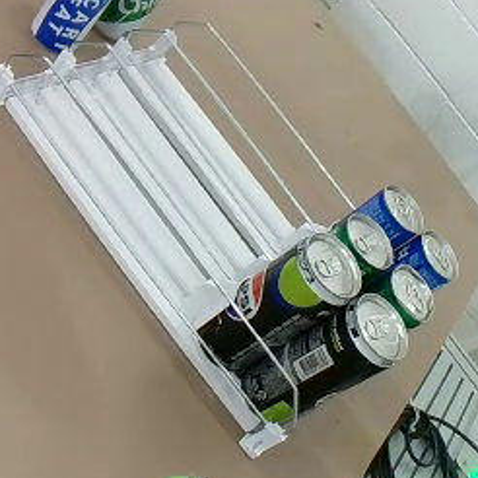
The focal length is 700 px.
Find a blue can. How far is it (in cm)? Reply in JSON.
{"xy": [426, 253], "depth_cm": 61.2}
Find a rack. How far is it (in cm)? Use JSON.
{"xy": [185, 218], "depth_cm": 62.5}
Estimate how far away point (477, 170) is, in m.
2.034
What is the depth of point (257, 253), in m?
0.673
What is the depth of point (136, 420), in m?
0.499
